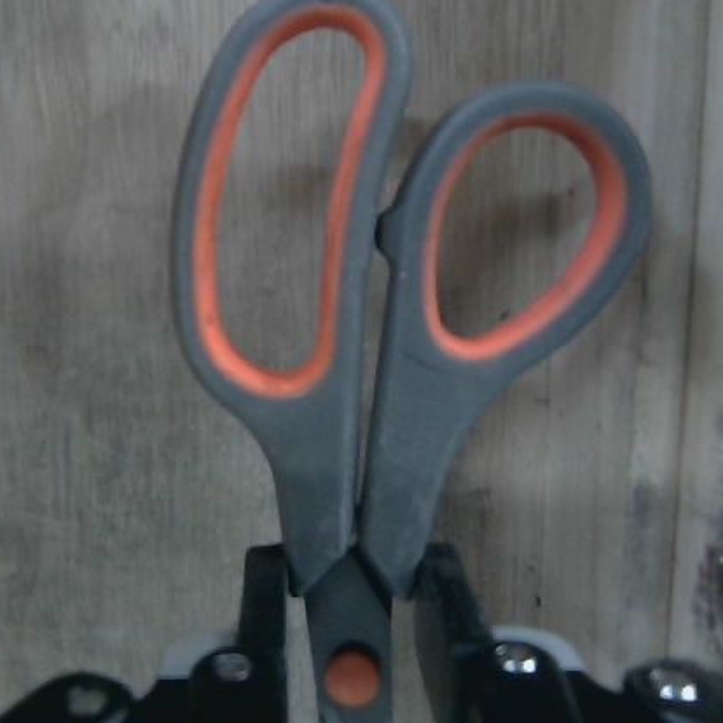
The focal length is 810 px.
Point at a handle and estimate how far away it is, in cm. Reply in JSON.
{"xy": [299, 413], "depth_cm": 13.5}
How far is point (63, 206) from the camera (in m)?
0.169
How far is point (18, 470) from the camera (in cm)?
17.6
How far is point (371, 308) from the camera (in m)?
0.162
